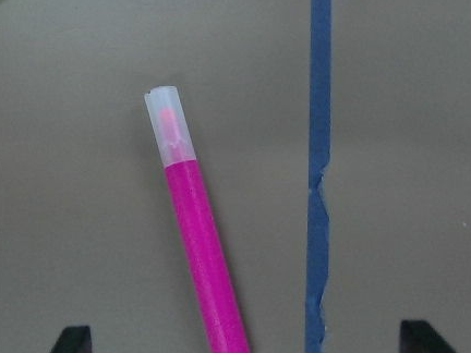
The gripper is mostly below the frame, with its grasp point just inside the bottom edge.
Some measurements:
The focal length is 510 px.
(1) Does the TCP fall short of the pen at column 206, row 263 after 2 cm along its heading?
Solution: yes
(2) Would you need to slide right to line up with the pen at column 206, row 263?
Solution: no
